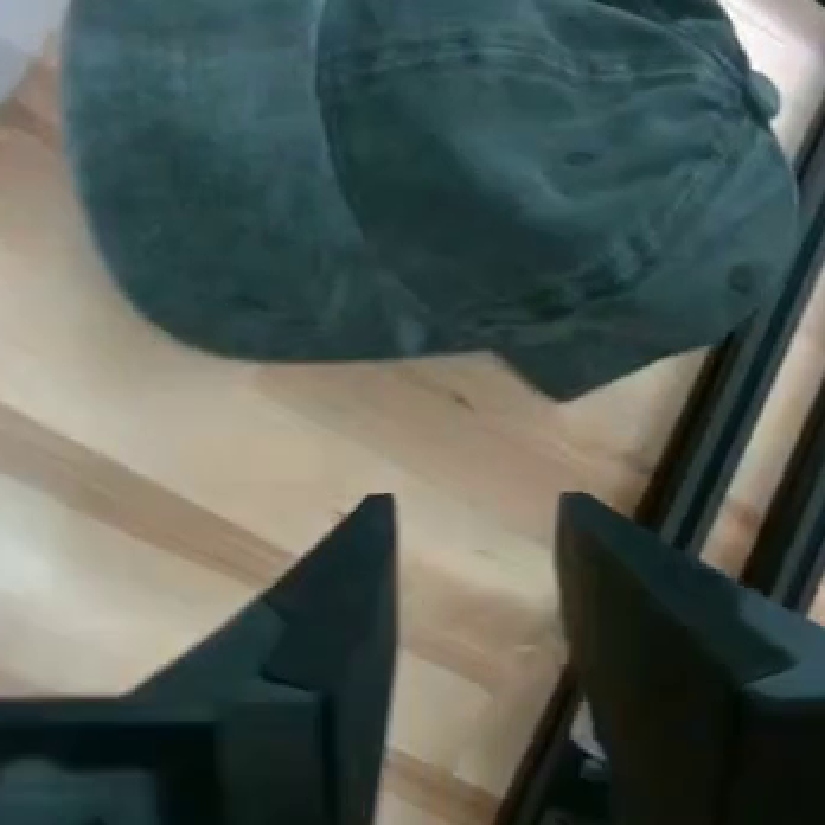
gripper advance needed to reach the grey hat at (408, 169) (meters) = 0.14
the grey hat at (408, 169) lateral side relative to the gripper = left
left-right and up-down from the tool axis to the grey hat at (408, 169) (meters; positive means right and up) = (-0.01, 0.04)
